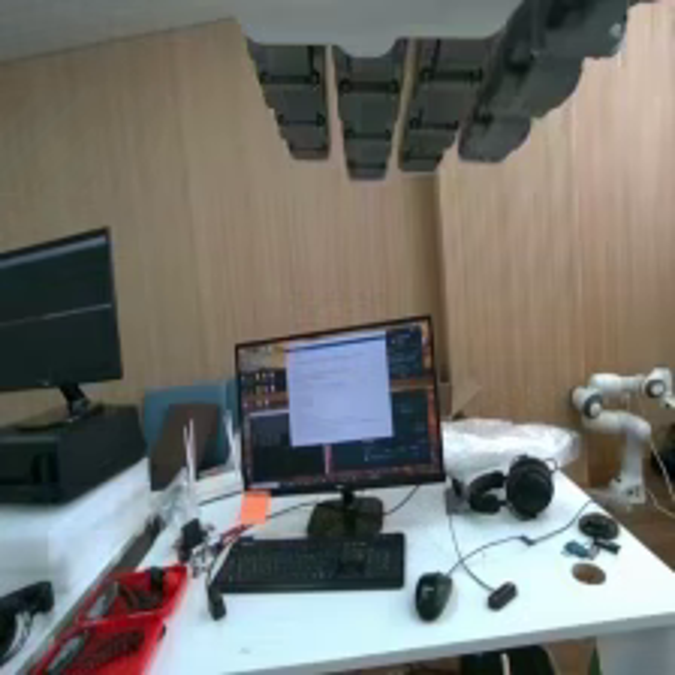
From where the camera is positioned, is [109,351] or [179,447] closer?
[109,351]

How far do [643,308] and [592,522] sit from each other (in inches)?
88.96

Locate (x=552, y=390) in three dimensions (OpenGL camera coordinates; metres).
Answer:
(1.330, -0.257, -2.590)

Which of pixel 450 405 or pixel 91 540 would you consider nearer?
pixel 91 540

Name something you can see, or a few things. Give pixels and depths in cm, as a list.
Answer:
- lit monitor (339, 405): 108.5 cm

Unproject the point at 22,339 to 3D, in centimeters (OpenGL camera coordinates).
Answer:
(-96.1, -0.7, -123.2)

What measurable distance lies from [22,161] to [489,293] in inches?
130.01

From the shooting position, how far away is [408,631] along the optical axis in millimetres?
750

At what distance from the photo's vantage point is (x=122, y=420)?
1251 mm

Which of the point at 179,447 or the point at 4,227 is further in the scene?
the point at 4,227

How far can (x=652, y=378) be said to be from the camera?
2.362 m

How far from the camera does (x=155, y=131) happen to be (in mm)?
2848

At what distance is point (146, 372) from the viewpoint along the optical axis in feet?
9.383

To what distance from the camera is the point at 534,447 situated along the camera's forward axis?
1129mm

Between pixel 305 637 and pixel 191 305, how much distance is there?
2349 millimetres

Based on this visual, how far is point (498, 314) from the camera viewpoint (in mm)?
2578

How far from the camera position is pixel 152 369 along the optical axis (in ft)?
9.373

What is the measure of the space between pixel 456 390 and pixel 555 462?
1.032 m
